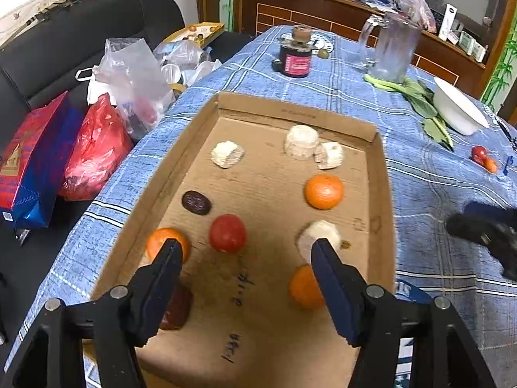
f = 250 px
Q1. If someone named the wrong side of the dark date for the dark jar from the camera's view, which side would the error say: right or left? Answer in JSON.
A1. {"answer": "left"}

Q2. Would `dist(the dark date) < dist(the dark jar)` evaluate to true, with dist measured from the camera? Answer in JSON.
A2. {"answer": "yes"}

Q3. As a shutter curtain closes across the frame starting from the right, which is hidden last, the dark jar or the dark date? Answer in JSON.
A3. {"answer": "the dark date"}

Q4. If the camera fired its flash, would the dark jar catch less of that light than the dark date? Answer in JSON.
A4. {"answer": "yes"}

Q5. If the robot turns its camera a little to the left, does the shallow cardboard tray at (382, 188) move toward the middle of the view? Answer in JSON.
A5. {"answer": "no"}

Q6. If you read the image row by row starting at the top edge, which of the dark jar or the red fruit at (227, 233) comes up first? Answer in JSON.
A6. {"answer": "the dark jar"}

